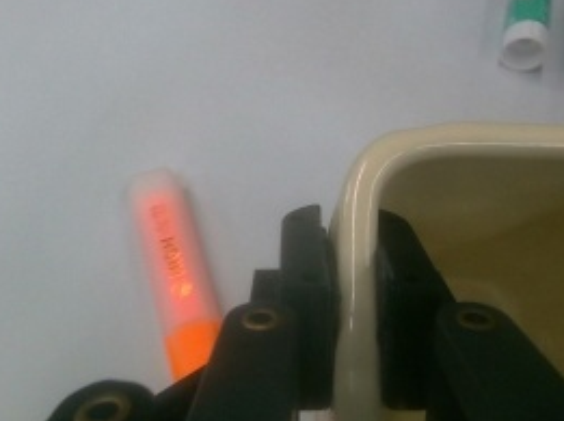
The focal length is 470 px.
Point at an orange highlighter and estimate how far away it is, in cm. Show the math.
Pixel: (180, 279)
Opposite edges: (150, 278), (203, 265)
Apparent span = sqrt((203 - 150)**2 + (278 - 265)**2) = 55 px
Actual span ~ 2.3 cm
Depth = focal length * actual span / apparent span = 470 * 2.3 / 55 = 19.7 cm
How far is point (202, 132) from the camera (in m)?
0.252
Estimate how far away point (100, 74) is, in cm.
26.9
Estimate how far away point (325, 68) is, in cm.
27.8
